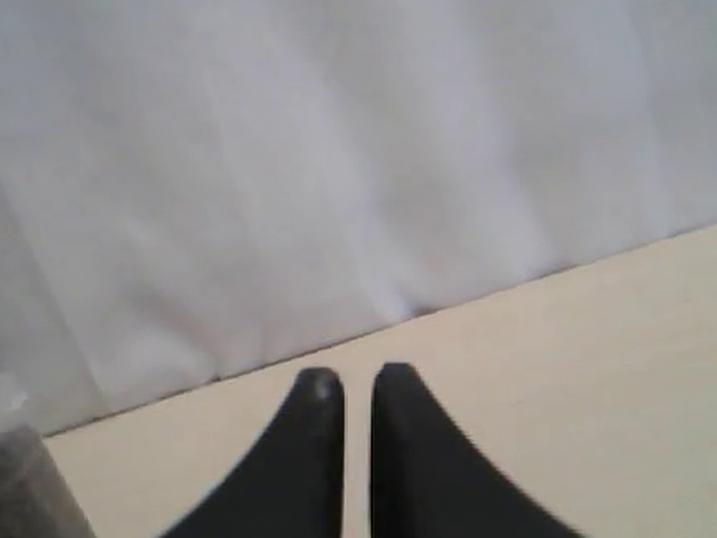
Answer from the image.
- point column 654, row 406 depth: 50.9 cm
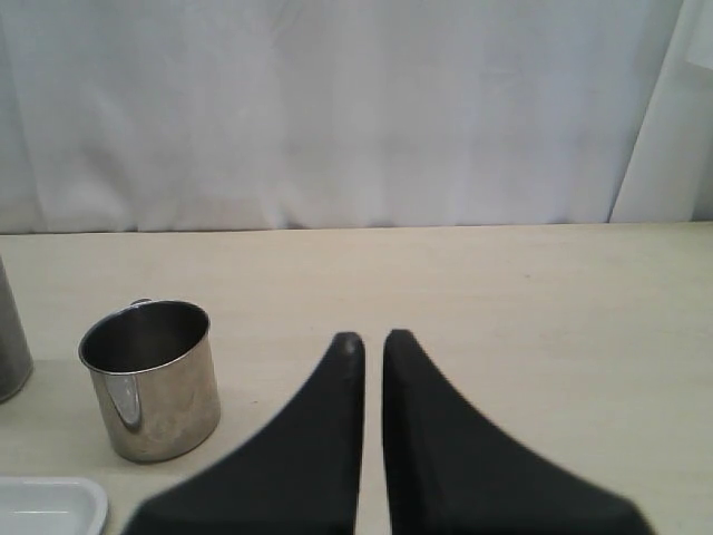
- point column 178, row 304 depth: 41.3 cm
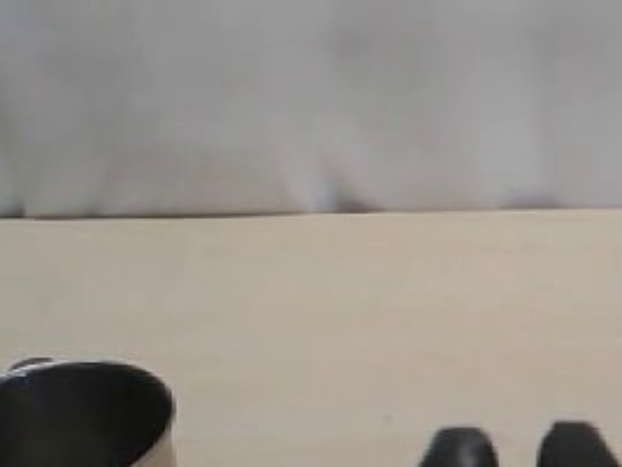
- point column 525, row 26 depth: 66.5 cm
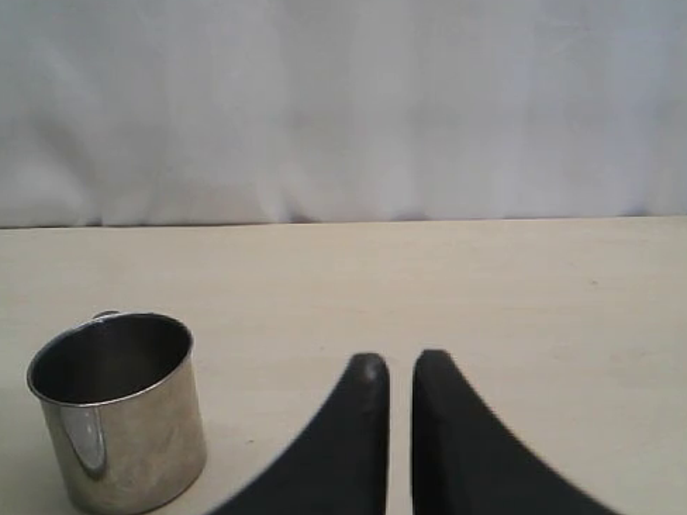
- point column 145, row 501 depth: 38.4 cm
